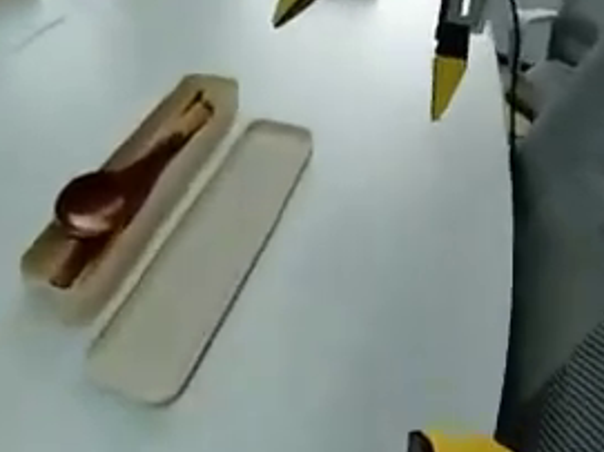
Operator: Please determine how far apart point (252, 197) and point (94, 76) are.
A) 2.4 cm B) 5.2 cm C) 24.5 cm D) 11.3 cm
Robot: C)
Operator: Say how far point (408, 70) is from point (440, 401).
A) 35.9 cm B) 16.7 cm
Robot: A)
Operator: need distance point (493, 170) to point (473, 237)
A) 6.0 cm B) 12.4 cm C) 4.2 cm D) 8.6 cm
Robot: D)
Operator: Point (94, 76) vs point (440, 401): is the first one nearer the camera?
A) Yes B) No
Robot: B)
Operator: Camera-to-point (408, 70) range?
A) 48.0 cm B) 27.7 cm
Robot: A)
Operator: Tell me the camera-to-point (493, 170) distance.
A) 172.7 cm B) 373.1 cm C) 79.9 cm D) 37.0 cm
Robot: D)
